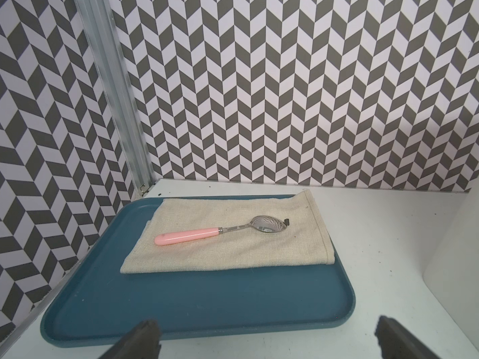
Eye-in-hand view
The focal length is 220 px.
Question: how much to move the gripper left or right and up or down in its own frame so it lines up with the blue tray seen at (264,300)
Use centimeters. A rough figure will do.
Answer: right: 1 cm, then down: 12 cm

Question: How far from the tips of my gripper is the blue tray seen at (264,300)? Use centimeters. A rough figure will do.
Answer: 17 cm

